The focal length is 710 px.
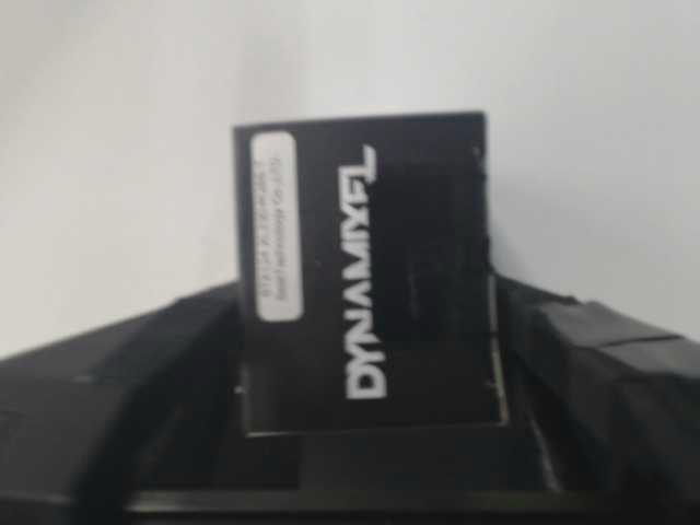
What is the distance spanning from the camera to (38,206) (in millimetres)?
193

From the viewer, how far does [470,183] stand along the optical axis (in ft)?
0.431

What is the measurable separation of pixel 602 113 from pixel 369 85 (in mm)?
60

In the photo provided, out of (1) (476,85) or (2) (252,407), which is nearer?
(2) (252,407)

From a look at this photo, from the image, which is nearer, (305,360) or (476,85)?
(305,360)

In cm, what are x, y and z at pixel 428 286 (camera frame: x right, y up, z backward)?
(1.5, -0.2, -13.1)

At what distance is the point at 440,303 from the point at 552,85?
8.4cm

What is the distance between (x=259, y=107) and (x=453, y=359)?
9.4 cm

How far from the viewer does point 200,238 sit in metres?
0.190

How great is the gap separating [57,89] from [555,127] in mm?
133

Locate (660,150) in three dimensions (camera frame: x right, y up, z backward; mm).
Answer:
(80, 31, -182)

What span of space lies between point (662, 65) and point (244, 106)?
109 mm

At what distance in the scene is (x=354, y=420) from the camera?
13.0 cm

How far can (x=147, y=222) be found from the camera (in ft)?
0.627

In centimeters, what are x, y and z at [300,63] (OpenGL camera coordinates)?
(-1.2, 5.5, -18.8)

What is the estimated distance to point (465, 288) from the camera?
0.131m

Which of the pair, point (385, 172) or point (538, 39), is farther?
point (538, 39)

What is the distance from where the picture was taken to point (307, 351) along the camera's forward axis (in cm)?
13.1

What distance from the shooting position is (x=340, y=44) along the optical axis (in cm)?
18.8

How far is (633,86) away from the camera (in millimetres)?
182
